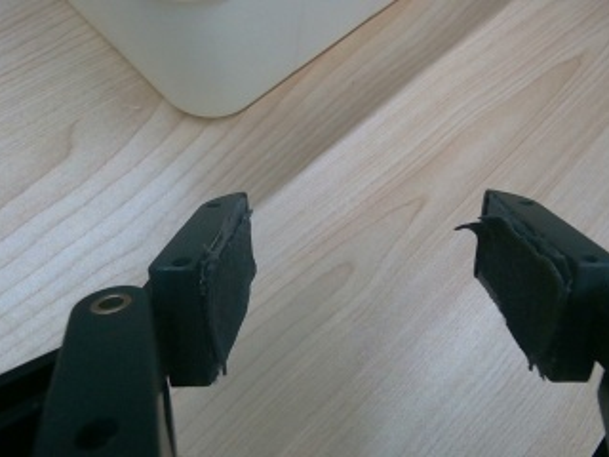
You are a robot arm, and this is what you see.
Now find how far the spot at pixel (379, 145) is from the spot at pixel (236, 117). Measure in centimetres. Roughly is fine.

approx 7 centimeters

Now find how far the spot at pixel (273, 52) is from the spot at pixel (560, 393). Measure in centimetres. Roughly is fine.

approx 19 centimeters

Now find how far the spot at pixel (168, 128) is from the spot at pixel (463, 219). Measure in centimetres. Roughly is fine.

approx 14 centimeters

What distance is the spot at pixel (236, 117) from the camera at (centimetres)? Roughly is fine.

It's 20 centimeters away.

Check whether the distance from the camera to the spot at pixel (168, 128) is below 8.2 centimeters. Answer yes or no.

No

